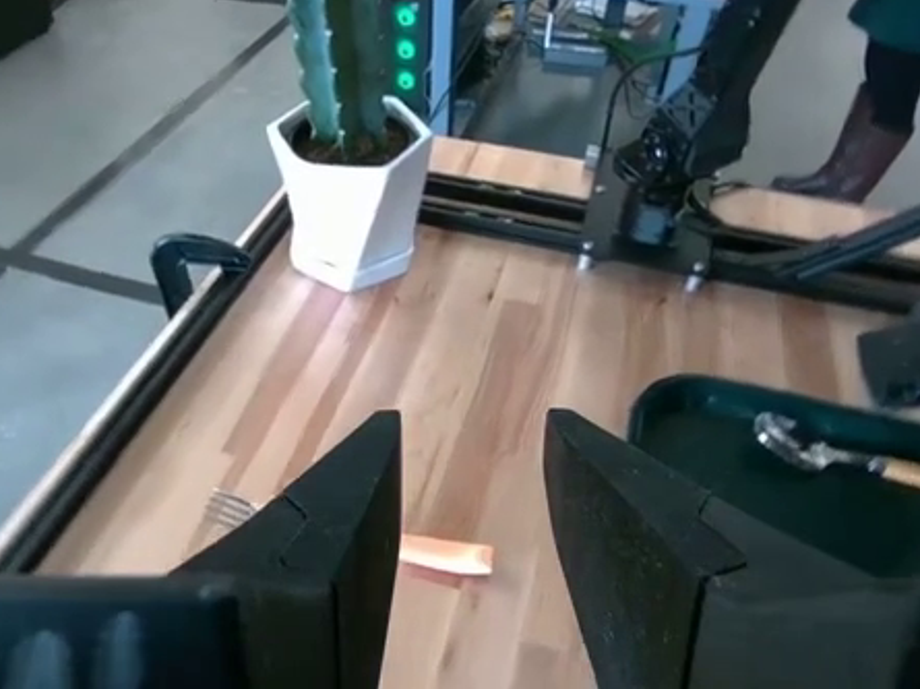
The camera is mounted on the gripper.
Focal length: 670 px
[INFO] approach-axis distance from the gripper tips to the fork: 27.2 cm
